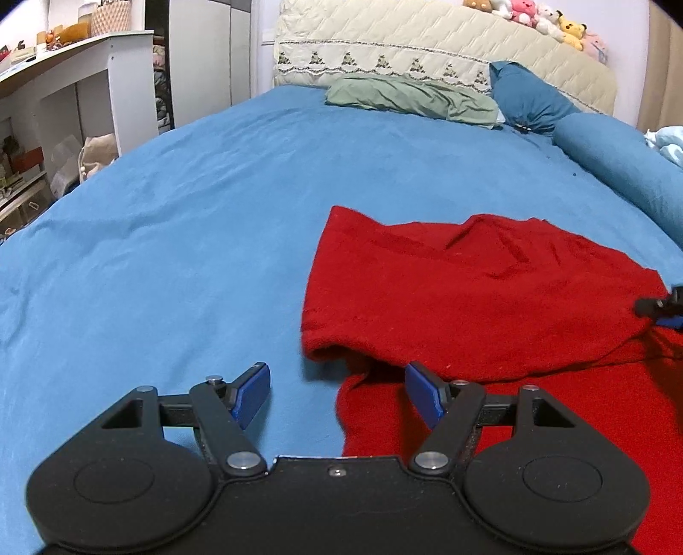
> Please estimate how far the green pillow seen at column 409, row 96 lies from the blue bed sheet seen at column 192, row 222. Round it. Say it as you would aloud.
ninety-four centimetres
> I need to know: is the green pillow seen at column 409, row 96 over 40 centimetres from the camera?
yes
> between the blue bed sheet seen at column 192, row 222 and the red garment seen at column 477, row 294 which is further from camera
the blue bed sheet
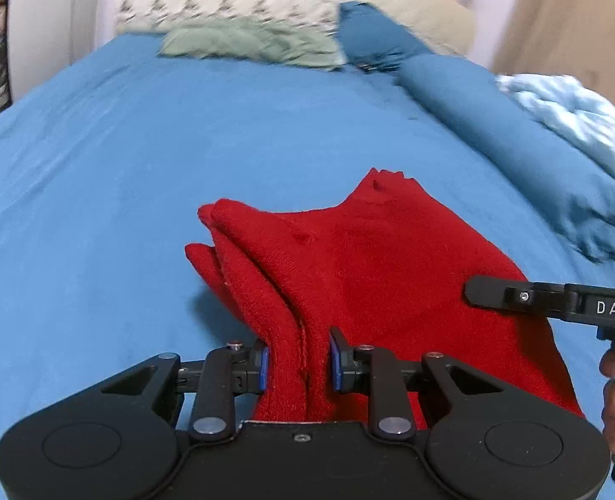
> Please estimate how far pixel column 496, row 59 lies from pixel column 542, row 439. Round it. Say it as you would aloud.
one hundred sixty-six centimetres
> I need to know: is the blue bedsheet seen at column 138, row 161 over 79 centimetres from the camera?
no
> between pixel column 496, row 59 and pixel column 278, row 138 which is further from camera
pixel column 496, row 59
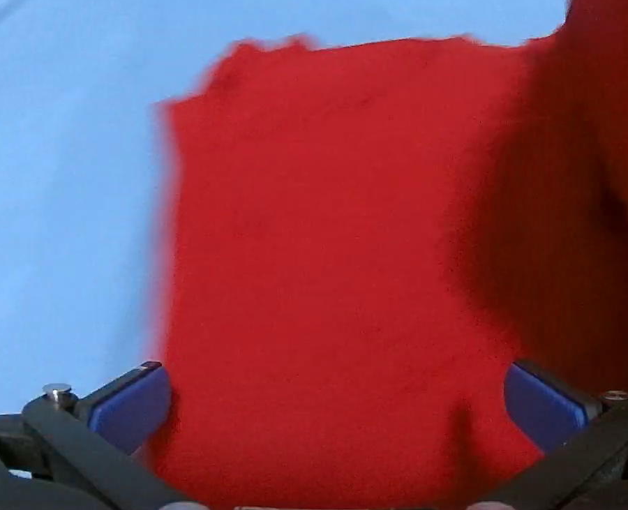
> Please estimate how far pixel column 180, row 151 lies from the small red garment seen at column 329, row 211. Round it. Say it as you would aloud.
eight centimetres
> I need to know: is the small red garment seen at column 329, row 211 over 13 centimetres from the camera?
yes
